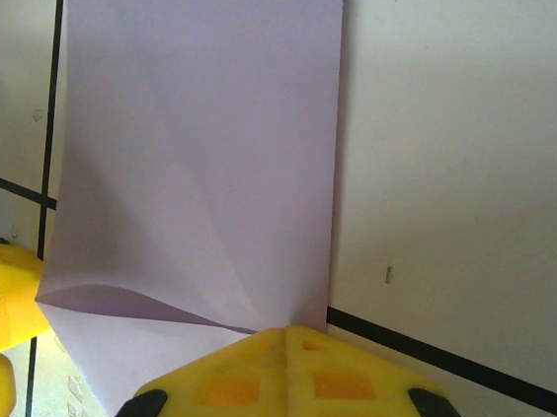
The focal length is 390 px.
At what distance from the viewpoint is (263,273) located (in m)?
0.10

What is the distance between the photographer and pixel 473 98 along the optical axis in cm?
7.3

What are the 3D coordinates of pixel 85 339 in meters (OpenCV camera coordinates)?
(-0.065, 0.044, 0.131)

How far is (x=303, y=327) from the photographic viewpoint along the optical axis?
0.09 meters

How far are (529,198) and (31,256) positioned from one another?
0.514ft

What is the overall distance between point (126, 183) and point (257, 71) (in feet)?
0.18

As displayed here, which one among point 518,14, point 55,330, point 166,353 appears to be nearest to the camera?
point 518,14

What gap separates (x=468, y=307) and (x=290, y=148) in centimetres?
5.0

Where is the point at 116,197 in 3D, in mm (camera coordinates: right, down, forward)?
(-51, -3, 122)

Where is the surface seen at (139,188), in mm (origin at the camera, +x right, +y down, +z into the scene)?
(-42, -6, 117)

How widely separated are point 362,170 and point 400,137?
0.01 meters

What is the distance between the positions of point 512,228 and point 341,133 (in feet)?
0.12

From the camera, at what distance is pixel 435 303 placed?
79mm

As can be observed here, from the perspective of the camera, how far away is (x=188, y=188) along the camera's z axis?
4.24 inches

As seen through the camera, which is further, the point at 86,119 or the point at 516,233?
the point at 86,119

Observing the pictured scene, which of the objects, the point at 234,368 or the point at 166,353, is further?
the point at 166,353

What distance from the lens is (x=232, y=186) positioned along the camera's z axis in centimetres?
10.0

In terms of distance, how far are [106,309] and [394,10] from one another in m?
0.12

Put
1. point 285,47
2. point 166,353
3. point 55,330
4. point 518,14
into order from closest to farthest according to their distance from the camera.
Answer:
1. point 518,14
2. point 285,47
3. point 166,353
4. point 55,330

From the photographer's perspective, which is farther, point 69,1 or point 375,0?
point 69,1

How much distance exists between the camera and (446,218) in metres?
0.08

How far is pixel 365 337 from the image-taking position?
0.283ft

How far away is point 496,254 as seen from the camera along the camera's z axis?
0.07 meters
